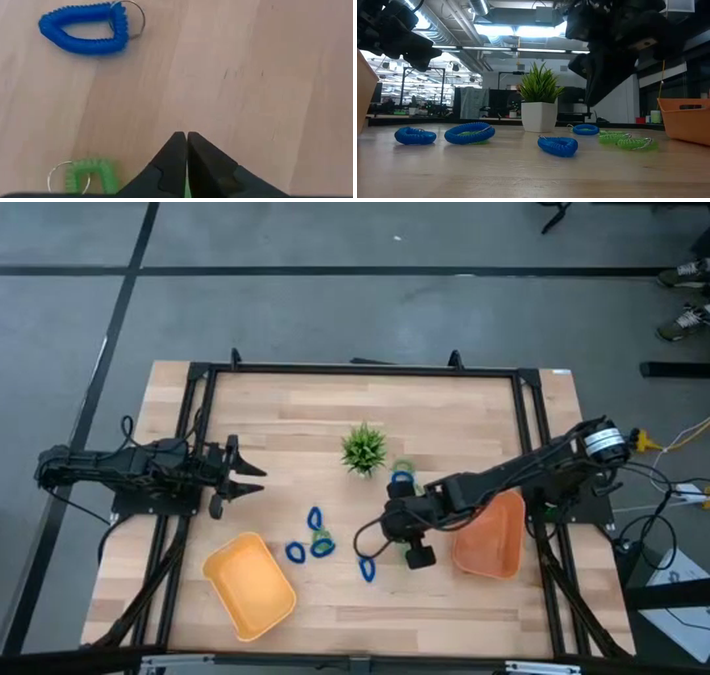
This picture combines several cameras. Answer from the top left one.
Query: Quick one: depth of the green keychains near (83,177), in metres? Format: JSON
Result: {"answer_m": 0.153}
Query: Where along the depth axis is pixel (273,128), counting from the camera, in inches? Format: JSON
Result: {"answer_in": 6.5}
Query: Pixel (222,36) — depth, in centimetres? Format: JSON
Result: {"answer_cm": 17.0}
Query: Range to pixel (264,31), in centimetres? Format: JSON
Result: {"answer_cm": 17.2}
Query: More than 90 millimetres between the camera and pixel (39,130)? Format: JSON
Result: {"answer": true}
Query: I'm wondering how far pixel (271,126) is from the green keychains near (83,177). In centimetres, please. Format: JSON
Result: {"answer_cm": 12.4}
